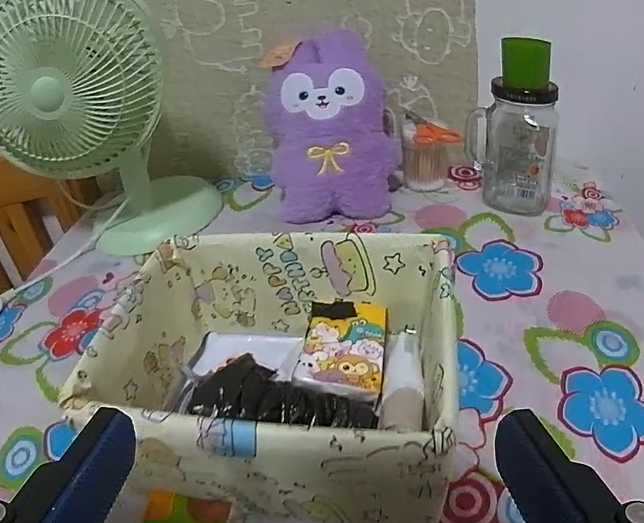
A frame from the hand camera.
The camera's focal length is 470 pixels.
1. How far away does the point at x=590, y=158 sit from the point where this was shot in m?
0.573
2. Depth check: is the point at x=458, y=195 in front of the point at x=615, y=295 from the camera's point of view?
no
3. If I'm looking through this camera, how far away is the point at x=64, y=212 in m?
0.653
